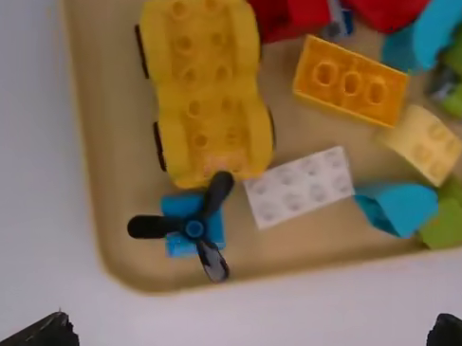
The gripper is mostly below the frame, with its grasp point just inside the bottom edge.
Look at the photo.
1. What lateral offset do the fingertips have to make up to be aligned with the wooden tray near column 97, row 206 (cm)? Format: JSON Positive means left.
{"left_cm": 8.5}
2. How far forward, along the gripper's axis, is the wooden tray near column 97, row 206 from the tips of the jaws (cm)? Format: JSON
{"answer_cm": 11.4}
